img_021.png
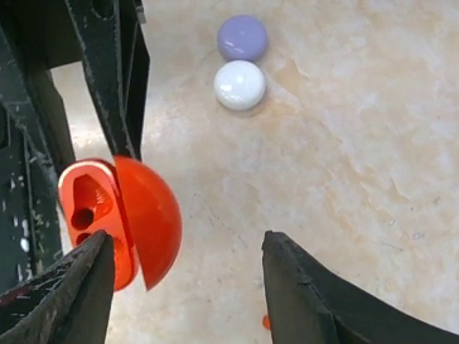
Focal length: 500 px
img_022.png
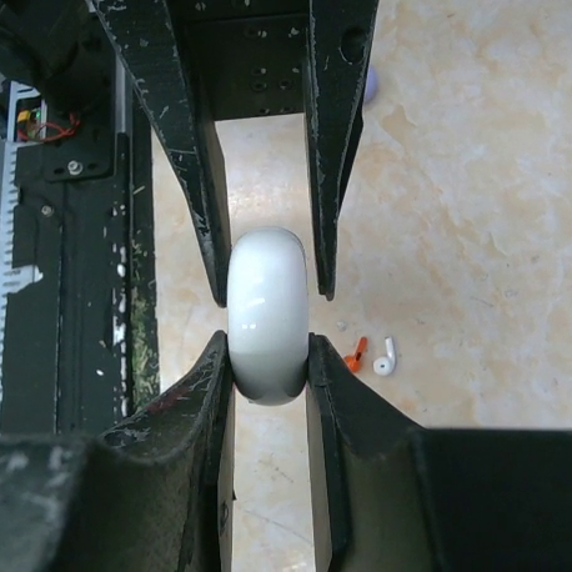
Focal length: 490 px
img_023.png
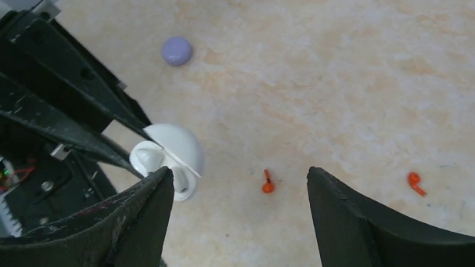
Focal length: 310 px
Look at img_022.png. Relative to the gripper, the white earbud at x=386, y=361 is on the right.
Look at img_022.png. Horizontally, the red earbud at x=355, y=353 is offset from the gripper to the right.
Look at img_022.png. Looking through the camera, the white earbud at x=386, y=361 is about 40.3 cm away.
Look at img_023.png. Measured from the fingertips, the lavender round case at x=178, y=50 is 38.8 cm away.
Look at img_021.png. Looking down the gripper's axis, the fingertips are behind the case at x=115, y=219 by 1.6 cm.
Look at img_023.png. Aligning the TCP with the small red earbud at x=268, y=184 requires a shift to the right.
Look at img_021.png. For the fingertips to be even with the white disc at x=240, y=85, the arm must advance 27.7 cm.
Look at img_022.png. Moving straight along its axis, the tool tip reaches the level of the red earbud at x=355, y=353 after 13.3 cm.
